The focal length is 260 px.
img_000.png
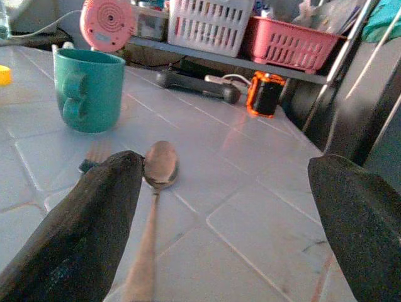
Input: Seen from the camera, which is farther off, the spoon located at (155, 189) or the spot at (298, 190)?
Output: the spot at (298, 190)
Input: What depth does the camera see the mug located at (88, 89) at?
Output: 282 mm
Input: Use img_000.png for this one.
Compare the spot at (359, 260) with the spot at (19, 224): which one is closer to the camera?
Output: the spot at (359, 260)
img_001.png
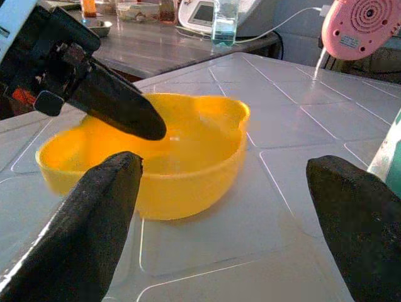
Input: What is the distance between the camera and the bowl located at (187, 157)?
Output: 218 mm
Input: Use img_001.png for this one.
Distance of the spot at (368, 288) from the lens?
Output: 68 mm
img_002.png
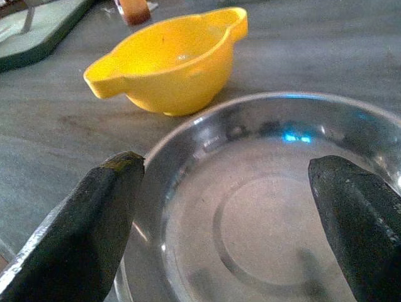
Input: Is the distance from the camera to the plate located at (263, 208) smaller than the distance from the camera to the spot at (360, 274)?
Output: no
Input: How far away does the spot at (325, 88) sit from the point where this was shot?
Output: 204 mm
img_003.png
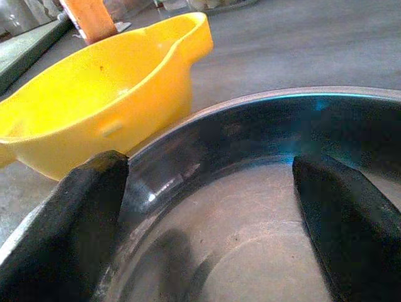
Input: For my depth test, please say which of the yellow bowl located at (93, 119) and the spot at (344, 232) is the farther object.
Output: the yellow bowl located at (93, 119)
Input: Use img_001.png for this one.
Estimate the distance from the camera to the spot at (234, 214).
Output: 180 mm
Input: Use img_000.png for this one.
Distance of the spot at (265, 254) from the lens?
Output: 213 mm
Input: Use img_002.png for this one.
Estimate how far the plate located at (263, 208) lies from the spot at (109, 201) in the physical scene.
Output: 99 mm
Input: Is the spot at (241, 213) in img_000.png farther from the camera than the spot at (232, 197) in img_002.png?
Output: yes
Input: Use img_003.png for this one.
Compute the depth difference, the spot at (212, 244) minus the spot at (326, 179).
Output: 26 mm
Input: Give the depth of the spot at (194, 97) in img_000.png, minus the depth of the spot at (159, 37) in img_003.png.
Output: 426 mm
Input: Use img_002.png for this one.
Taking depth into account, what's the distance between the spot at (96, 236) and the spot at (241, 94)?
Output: 190 mm
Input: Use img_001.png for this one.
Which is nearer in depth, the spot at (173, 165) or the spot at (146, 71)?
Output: the spot at (173, 165)
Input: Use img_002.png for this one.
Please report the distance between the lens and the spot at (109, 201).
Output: 68 mm
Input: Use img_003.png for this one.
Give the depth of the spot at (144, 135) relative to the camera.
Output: 117 mm
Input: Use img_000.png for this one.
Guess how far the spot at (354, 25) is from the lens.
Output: 703 mm
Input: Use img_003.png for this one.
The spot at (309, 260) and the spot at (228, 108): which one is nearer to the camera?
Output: the spot at (309, 260)
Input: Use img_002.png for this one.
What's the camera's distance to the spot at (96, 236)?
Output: 61 mm
